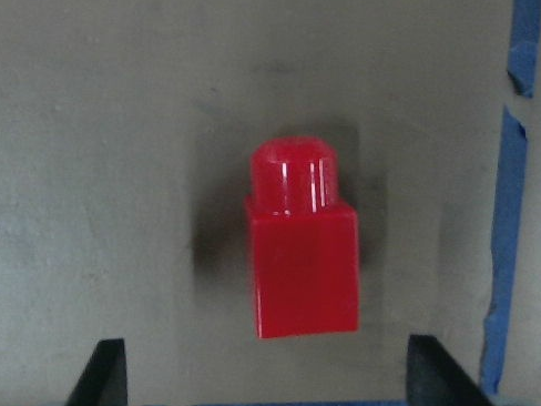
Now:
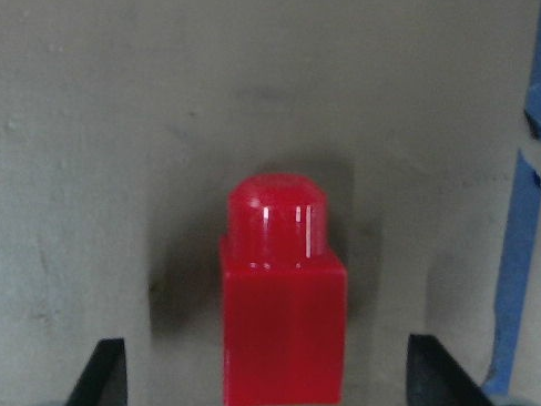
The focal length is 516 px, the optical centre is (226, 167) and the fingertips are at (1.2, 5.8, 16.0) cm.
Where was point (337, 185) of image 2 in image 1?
[345, 145]
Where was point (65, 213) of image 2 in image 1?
[108, 183]
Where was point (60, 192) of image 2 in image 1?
[103, 165]
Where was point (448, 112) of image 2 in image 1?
[439, 75]
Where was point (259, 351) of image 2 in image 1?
[285, 286]
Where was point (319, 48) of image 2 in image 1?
[322, 25]
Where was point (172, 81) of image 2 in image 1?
[195, 62]
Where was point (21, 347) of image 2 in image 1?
[75, 304]
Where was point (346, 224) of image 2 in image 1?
[355, 179]
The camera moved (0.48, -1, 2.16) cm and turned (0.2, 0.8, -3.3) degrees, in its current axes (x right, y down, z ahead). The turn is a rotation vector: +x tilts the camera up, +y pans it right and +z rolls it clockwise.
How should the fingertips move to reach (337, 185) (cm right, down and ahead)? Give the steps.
In image 1: (345, 145)
Lens distortion: small
Corrected for the turn = (345, 145) rotated by (-0.2, -0.8, 3.3) degrees = (338, 154)
Shift in y = 154 - 185 = -31 px
Pixels from centre = 154 - 167 = -13 px
Depth = (focal length × move down - pixels from centre × move ahead) / shift = (516 × (-1) - (-13) × 2.16) / (-31) = (-516 - (-28.08)) / (-31) = -487.92 / (-31) = 15.7 cm
Right of the camera = (x - centre x) × depth / focal length = (337 - 226) × 15.7 / 516 = 3.4 cm
Down from the camera = (y - centre y) × depth / focal length = (185 - 167) × 15.7 / 516 = 0.5 cm
From the fingertips = (right, down, depth) - fingertips = (3.4, 0.5, 15.7) - (1.2, 5.8, 16.0) = (2.2, -5.3, -0.3) cm
Is that point where the fingertips would close? no
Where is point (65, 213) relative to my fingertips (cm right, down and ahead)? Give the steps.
In image 1: (108, 183)
Lens distortion: small
Corrected for the turn = (108, 183) rotated by (-0.2, -0.8, 3.3) degrees = (100, 178)
Shift in x = 100 - 65 = 35 px
Pixels from centre = 100 - 226 = -126 px
Depth = (focal length × move right - pixels from centre × move ahead) / shift = (516 × 0.48 - (-126) × 2.16) / 35 = (247.68 - (-272.16)) / 35 = 519.84 / 35 = 14.9 cm
Right of the camera = (x - centre x) × depth / focal length = (65 - 226) × 14.9 / 516 = -4.6 cm
Down from the camera = (y - centre y) × depth / focal length = (213 - 167) × 14.9 / 516 = 1.3 cm
From the fingertips = (right, down, depth) - fingertips = (-4.6, 1.3, 14.9) - (1.2, 5.8, 16.0) = (-5.8, -4.5, -1.1) cm
Is that point where the fingertips would close? no
